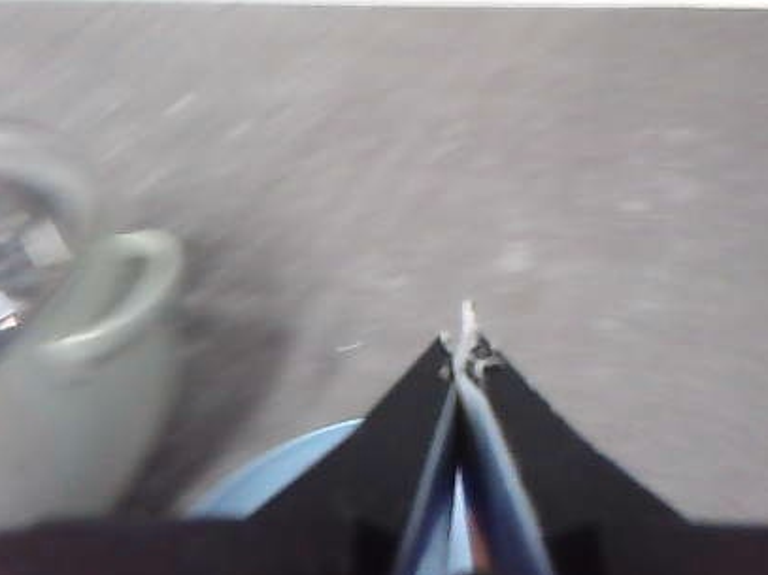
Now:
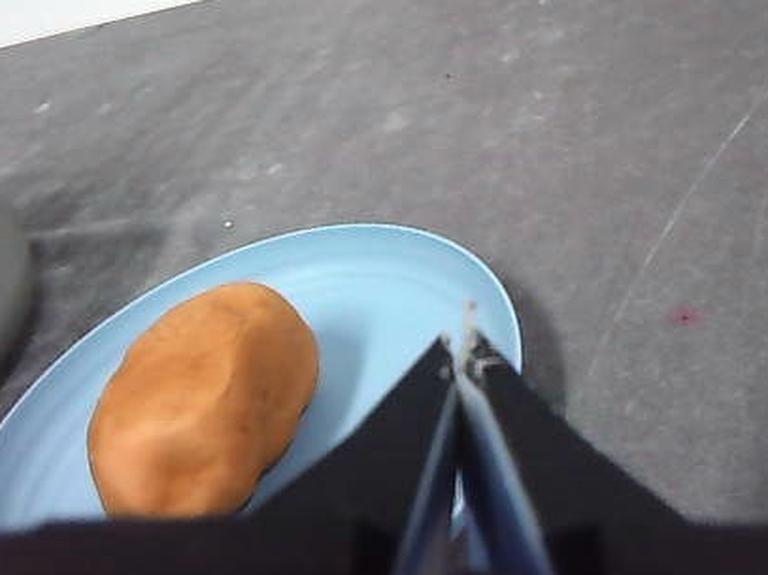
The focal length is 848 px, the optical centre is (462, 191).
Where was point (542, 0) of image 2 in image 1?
[676, 135]
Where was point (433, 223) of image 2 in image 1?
hidden
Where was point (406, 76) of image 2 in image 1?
[532, 196]
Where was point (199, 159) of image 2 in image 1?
[327, 240]
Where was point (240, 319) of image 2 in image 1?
hidden
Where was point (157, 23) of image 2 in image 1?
[290, 21]
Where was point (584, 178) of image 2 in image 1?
[692, 409]
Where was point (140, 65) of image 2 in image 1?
[273, 79]
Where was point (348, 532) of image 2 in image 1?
on the gripper
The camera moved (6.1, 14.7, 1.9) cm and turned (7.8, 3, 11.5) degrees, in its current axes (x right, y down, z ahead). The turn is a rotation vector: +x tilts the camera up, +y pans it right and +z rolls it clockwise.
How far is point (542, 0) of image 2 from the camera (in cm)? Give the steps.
Same point in image 1: (676, 135)
Lens distortion: small
Corrected for the turn = (676, 135) rotated by (-7.8, -3, -11.5) degrees = (625, 213)
Disparity in y = 213 − 0 = 213 px
Pixels from centre = 213 − 191 = 22 px
Depth = (focal length × move down − pixels from centre × move ahead) / disparity = (848 × 14.7 − 22 × 1.9) / 213 = (12465.6 − 41.8) / 213 = 12423.8 / 213 = 58.3 cm
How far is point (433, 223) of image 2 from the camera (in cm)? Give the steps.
Same point in image 1: hidden, so can't triangulate
Depth ≈ 39.5 cm
